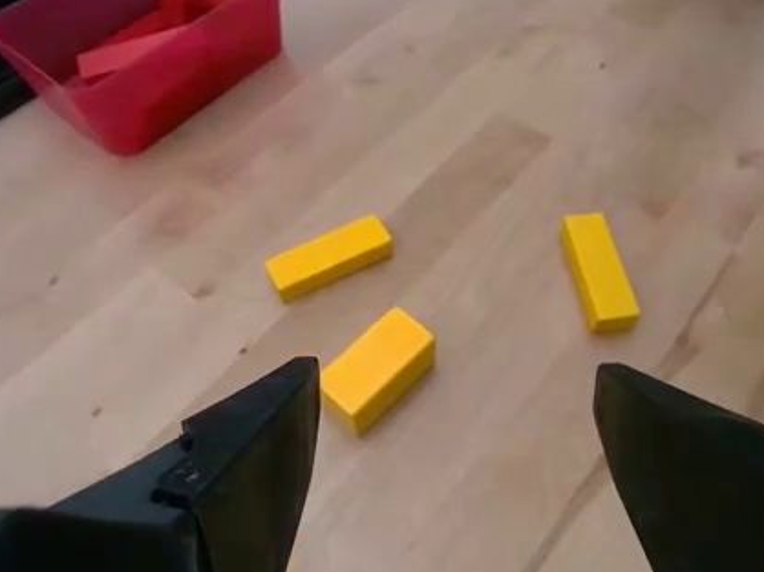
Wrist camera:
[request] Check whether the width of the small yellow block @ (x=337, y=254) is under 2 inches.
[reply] Yes
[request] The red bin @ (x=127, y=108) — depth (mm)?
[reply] 399 millimeters
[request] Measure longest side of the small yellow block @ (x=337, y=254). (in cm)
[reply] 7 centimeters
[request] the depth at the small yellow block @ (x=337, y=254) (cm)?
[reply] 36 centimeters
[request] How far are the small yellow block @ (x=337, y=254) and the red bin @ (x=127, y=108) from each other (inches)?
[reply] 7 inches
